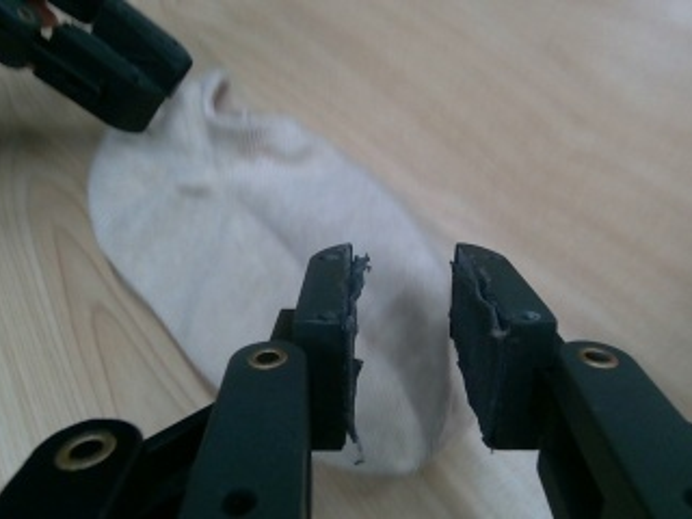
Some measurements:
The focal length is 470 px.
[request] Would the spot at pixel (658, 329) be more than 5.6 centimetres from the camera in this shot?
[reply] yes
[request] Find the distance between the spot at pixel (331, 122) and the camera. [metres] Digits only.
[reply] 0.211
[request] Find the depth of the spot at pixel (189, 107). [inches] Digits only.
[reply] 8.6
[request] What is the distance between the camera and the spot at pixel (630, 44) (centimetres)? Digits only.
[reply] 20.7
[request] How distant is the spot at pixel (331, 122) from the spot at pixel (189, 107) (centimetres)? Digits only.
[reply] 6.7
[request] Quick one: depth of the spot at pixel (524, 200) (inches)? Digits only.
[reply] 6.8
